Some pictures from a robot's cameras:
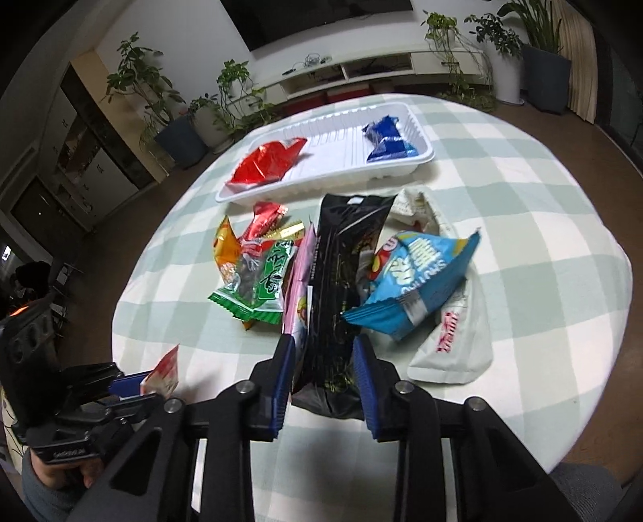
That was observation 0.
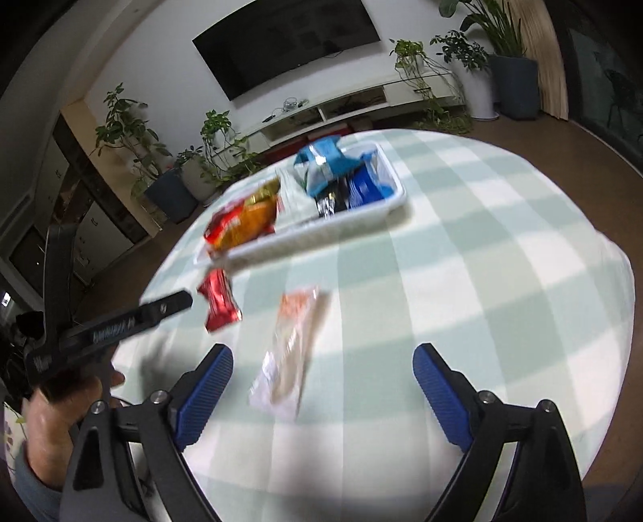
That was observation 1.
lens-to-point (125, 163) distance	1930 mm.
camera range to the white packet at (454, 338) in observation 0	120 mm.
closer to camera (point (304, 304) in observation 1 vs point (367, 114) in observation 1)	Point (304, 304) in observation 1.
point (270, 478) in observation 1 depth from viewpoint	126 mm.
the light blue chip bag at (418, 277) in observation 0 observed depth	108 mm.
